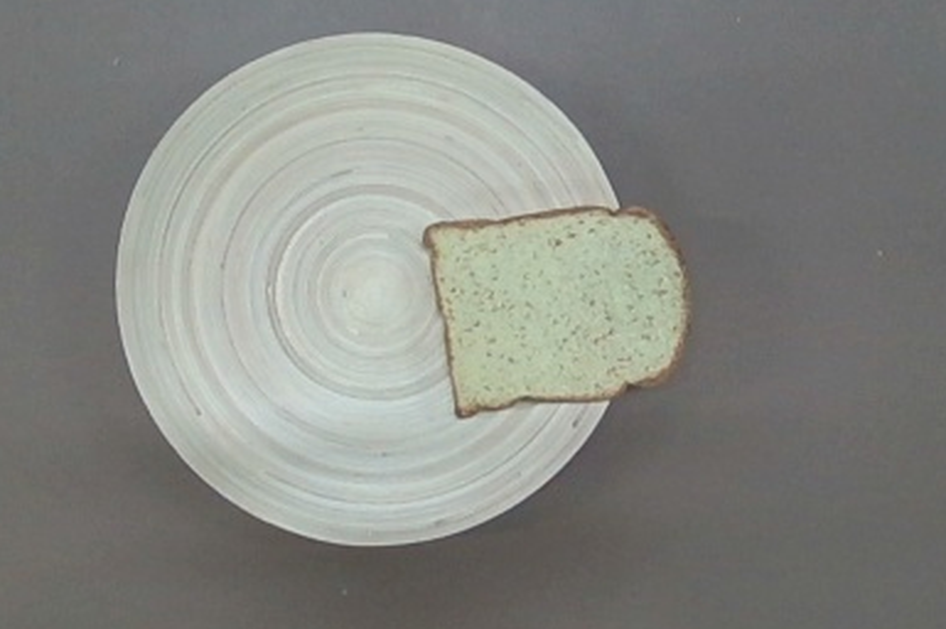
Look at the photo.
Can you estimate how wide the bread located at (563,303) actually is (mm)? Around 137 mm, I'd say.
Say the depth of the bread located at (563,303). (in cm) Depth: 53.7 cm.
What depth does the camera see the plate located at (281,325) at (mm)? Depth: 580 mm.
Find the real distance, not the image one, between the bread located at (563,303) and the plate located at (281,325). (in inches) roughly 6.8 in
